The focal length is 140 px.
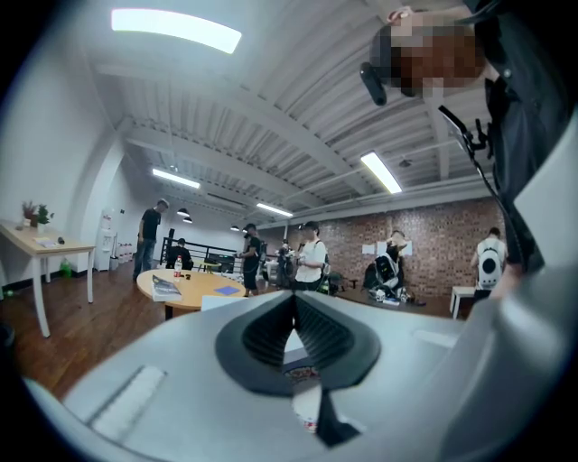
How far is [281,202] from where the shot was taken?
4626mm

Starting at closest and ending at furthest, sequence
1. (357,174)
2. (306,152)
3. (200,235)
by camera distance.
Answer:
1. (306,152)
2. (357,174)
3. (200,235)

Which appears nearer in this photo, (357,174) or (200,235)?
(357,174)

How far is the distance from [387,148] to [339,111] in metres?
1.044

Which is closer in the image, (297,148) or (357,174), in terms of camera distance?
(297,148)

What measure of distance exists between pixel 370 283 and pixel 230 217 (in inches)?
192.18

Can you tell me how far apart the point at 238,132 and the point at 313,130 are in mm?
1195

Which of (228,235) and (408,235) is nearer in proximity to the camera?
(408,235)

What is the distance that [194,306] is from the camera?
0.665 m

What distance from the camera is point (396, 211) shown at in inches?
100.05

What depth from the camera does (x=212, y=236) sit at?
4604 mm

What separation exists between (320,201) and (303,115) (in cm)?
273.2

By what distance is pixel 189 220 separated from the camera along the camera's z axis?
4.212m

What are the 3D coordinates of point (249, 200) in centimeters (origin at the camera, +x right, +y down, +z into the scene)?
(-138.1, -86.0, 455.8)

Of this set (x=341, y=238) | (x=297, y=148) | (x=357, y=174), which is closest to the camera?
(x=297, y=148)

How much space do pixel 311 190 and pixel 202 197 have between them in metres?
3.780

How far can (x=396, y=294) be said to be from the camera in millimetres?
1140

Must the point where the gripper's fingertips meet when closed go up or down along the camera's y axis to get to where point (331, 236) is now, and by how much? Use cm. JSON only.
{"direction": "down", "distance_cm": 26.9}

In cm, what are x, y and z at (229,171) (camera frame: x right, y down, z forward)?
(-120.9, -108.8, 252.3)

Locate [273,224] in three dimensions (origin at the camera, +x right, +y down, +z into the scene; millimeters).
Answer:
(-634, -54, 5177)

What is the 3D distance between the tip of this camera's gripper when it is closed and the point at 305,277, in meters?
1.569

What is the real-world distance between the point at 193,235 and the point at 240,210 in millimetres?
1939

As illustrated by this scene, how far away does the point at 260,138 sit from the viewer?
2.013m

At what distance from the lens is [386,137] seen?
61.02 inches

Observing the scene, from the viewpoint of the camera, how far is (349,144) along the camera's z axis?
6.197 feet

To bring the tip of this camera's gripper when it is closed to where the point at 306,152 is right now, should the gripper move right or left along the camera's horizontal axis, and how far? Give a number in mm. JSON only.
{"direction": "right", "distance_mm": 239}

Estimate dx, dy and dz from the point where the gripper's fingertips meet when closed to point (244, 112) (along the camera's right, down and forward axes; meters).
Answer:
(-0.534, -1.368, 1.157)
